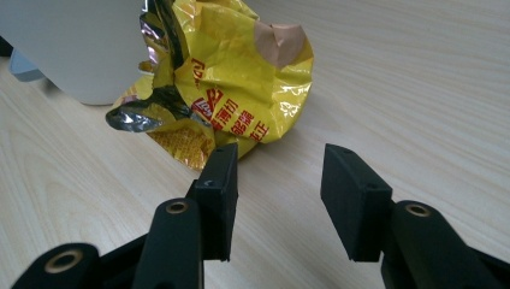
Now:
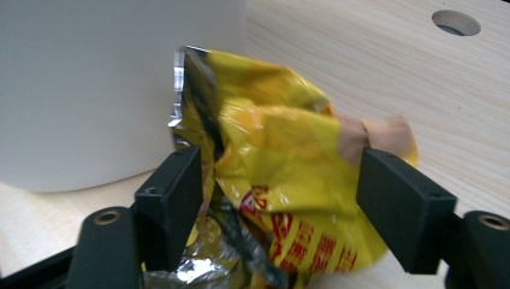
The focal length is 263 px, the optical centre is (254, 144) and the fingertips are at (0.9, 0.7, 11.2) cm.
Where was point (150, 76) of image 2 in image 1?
out of view
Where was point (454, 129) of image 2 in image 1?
[420, 45]
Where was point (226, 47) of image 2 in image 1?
out of view
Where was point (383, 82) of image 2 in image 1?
[360, 17]
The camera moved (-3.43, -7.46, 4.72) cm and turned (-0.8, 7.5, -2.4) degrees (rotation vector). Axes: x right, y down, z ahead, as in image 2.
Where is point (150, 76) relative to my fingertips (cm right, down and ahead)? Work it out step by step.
In image 1: out of view, so can't triangulate
Estimated depth: about 12.6 cm
Right of the camera = (x - centre x) * depth / focal length = (150 - 254) * 12.6 / 263 = -5.0 cm
Down from the camera = (y - centre y) * depth / focal length = (76 - 144) * 12.6 / 263 = -3.3 cm
From the fingertips = (right, down, depth) - fingertips = (-5.0, -3.3, 12.6) - (0.9, 0.7, 11.2) = (-5.9, -4.0, 1.4) cm
If I closed now, would that point be between the fingertips? no
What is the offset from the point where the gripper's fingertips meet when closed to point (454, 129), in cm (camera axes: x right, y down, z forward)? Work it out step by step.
In image 1: (420, 45)
Lens distortion: small
With the camera's turn undone = (420, 45) rotated by (0.8, -7.5, 2.4) degrees = (380, 54)
Parallax in y = 54 - 129 = -75 px
Pixels from centre = 54 - 144 = -90 px
Depth = (focal length * move down - pixels from centre * move ahead) / parallax = (263 * (-7.46) - (-90) * 4.72) / (-75) = (-1961.98 - (-424.8)) / (-75) = -1537.18 / (-75) = 20.5 cm
Right of the camera: about 15.8 cm
Down from the camera: about -1.2 cm
From the fingertips = (right, down, depth) - fingertips = (15.8, -1.2, 20.5) - (0.9, 0.7, 11.2) = (14.9, -1.9, 9.3) cm
If I closed now, would that point be between the fingertips? no
